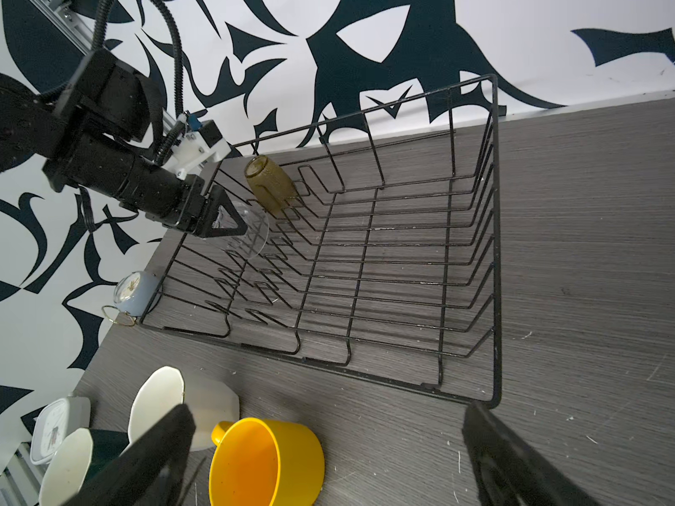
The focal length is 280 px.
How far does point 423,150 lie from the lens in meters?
0.487

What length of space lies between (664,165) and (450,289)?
26.4cm

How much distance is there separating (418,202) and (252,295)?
30.9 centimetres

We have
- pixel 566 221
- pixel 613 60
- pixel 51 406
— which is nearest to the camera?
pixel 566 221

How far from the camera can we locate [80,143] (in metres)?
0.269

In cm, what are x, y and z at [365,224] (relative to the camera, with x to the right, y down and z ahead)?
(4.3, -4.2, 45.8)

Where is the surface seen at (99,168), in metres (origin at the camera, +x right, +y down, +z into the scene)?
(-0.245, -0.082, 0.285)

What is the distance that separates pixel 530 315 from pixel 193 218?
1.333 feet

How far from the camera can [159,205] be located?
33.5cm

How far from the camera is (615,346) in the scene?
0.271 m

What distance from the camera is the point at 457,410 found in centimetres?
29.4

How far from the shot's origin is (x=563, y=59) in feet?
1.308

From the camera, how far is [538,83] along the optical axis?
1.407 ft

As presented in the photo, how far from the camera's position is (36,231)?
565 mm

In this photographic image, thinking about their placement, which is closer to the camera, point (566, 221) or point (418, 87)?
point (566, 221)

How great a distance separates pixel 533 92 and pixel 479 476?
524mm

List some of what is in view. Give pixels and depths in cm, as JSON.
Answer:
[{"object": "yellow mug", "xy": [264, 464], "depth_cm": 31.6}]

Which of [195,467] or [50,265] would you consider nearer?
[195,467]
